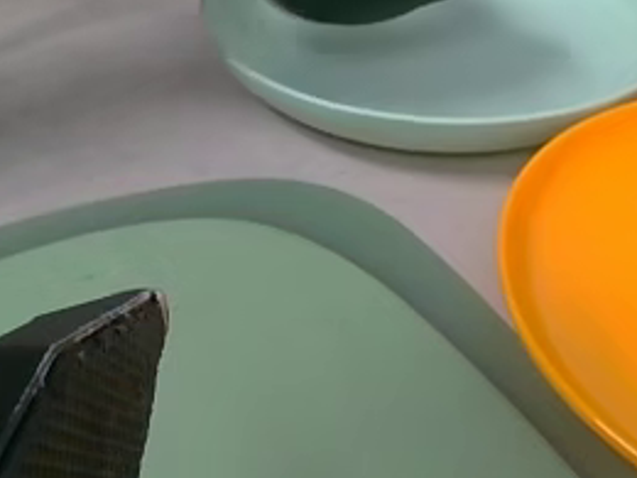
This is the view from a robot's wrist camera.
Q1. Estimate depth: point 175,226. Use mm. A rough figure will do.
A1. 301 millimeters

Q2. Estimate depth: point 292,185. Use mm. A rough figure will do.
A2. 320 millimeters

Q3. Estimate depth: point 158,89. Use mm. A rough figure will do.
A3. 375 millimeters

